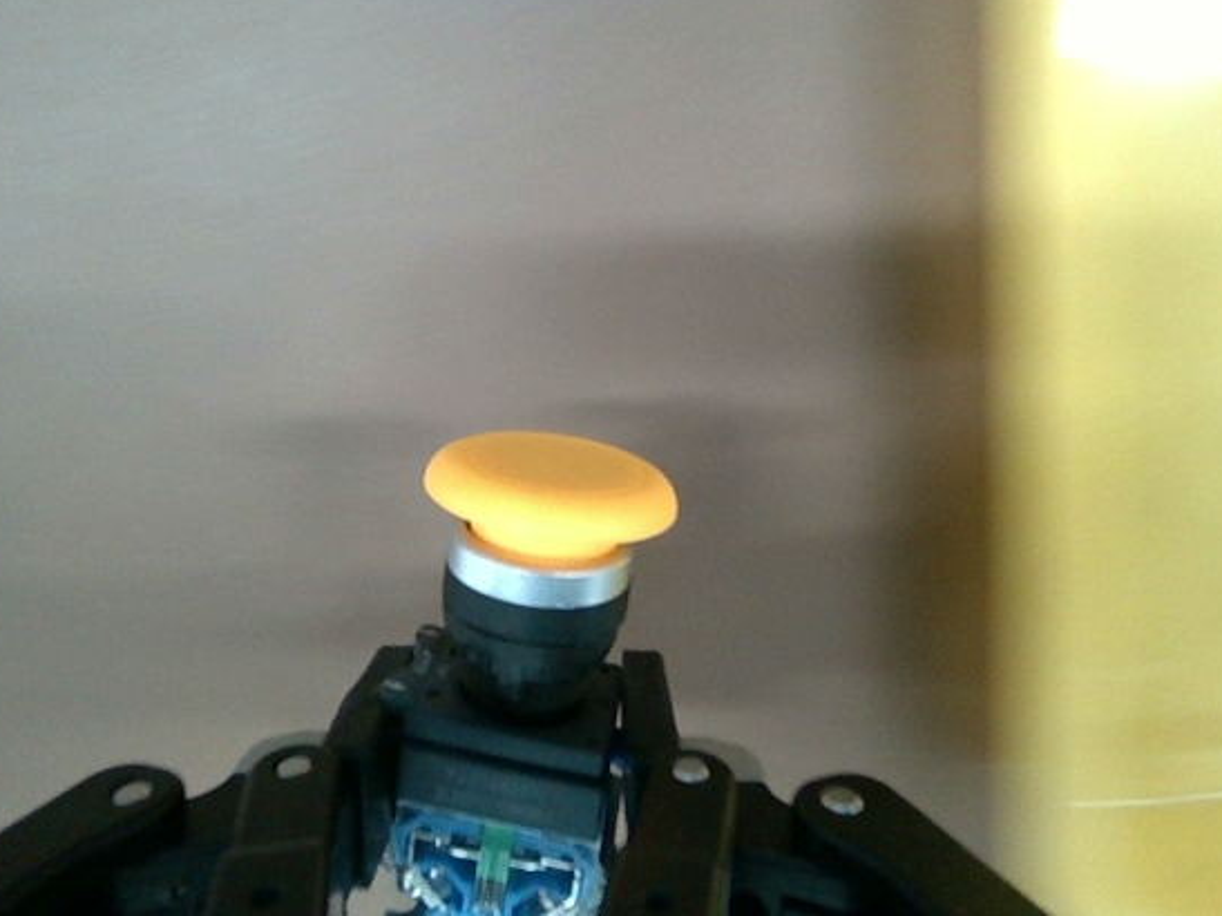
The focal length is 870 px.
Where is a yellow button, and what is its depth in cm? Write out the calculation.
Position in the image: (557, 501)
Opposite edges: (428, 488), (675, 513)
Apparent span = sqrt((675 - 428)^2 + (513 - 488)^2) = 248 px
Actual span: about 3.7 cm
Depth = focal length * actual span / apparent span = 870 * 3.7 / 248 = 13.0 cm
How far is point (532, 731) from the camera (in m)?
0.125
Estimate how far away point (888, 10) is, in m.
0.187
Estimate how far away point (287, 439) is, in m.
0.213
